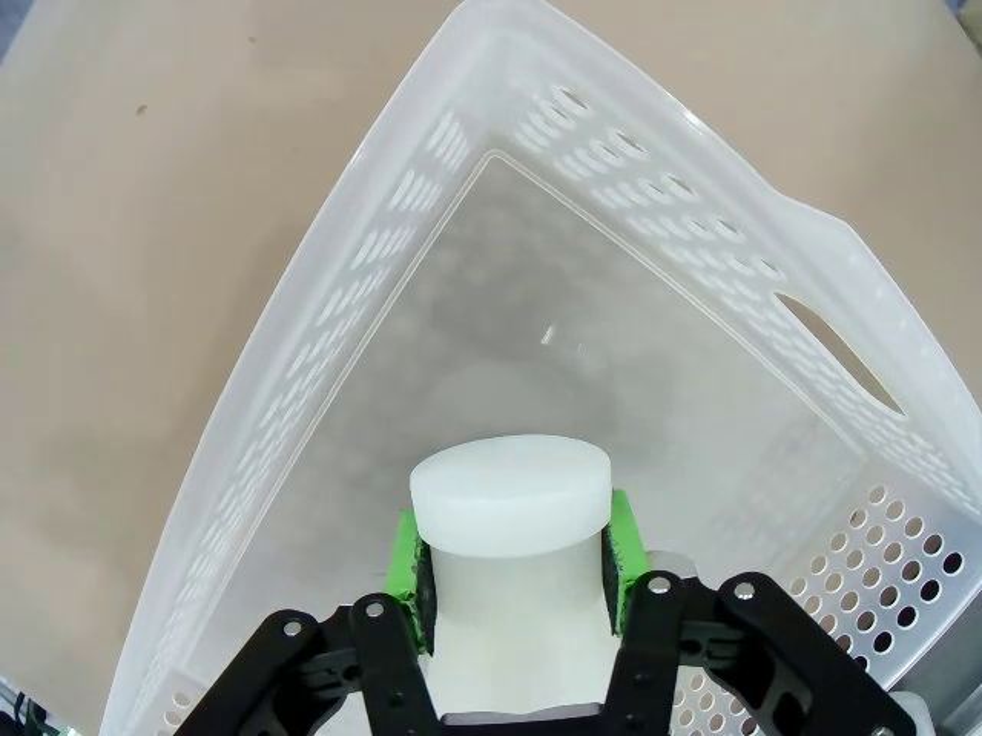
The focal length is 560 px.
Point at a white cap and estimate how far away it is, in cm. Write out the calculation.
Pixel: (523, 494)
Edges: (413, 505), (609, 487)
Size in the image = √((609 − 413)² + (505 − 487)²) = 197 px
Actual size ≈ 4.6 cm
Distance = focal length × actual size ÷ size in the image = 560 × 4.6 ÷ 197 = 13.1 cm
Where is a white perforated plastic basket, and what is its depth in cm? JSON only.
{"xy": [540, 252], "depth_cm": 15.4}
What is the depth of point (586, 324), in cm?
16.1
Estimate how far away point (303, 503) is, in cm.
17.7
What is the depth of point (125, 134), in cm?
13.8
